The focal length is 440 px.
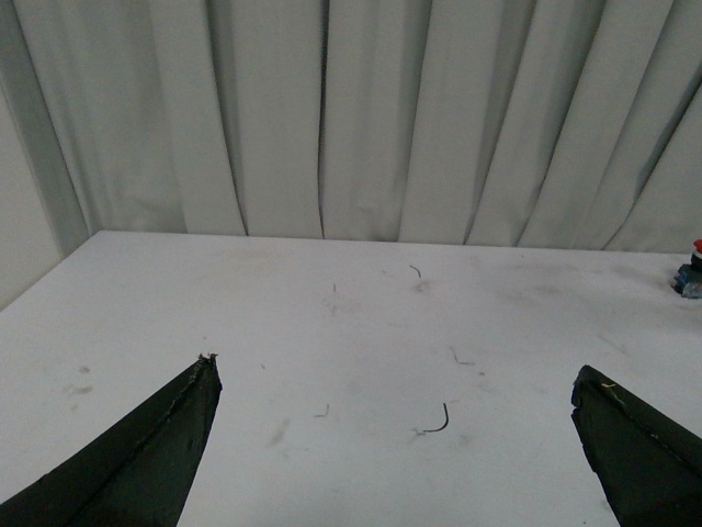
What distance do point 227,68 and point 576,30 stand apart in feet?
1.393

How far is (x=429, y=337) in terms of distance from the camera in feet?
1.679

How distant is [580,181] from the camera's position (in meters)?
0.615

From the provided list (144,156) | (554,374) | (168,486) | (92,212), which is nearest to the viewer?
(168,486)

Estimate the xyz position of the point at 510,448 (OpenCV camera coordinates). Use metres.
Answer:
(0.141, 0.159, 0.386)

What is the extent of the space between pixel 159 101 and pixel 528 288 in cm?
55.9

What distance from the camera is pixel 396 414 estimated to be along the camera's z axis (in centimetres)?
41.4

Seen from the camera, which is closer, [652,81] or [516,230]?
[652,81]

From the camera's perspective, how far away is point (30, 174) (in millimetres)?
559

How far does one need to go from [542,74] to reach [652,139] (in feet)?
0.608

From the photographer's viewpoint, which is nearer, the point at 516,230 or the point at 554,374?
the point at 554,374

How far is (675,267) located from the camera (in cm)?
67.7

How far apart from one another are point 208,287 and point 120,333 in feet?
0.404

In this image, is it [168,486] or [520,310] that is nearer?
[168,486]

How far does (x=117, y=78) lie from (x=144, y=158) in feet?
0.363

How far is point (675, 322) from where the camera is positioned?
1.825ft

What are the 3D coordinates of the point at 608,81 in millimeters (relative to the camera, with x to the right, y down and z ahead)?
(312, -228, 526)

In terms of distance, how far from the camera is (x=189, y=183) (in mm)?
636

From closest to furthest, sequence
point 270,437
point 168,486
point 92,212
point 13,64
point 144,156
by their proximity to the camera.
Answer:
point 168,486 → point 270,437 → point 13,64 → point 144,156 → point 92,212

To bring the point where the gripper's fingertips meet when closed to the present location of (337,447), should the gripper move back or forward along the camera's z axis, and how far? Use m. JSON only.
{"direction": "forward", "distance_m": 0.278}

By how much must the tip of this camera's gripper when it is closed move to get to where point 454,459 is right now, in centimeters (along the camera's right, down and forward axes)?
(8.0, 14.2, 27.3)

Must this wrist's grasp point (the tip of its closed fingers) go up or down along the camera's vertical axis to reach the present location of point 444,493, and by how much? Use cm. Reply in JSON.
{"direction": "down", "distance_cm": 15.8}

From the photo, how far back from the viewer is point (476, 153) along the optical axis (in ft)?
1.973

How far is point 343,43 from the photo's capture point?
519 millimetres

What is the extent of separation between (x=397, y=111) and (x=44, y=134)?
1.546 ft

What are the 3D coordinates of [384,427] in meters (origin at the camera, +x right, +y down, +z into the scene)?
(0.030, 0.145, 0.400)

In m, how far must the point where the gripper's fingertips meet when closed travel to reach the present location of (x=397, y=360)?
0.385
